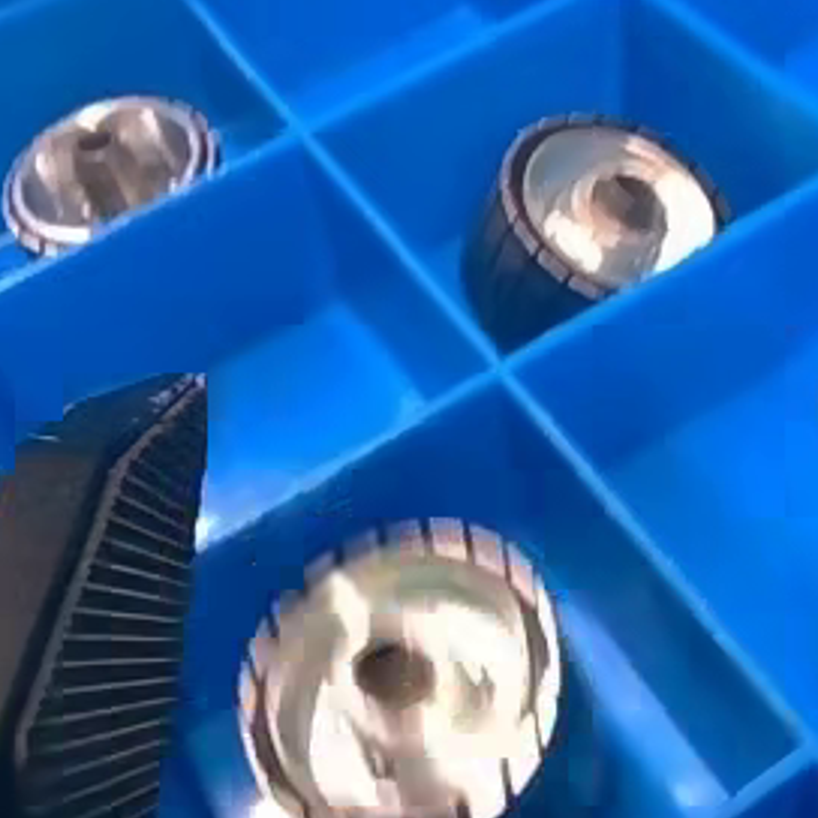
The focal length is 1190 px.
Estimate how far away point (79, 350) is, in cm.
16.9
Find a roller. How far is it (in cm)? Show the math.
Position in the image: (401, 687)
Edge pixels: (239, 700), (584, 700)
Apparent span = 584 − 239 = 345 px
Actual span ≈ 3.8 cm
Distance = focal length × actual span / apparent span = 1190 × 3.8 / 345 = 13.1 cm
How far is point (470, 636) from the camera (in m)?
0.131
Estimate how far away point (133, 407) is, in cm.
9.0
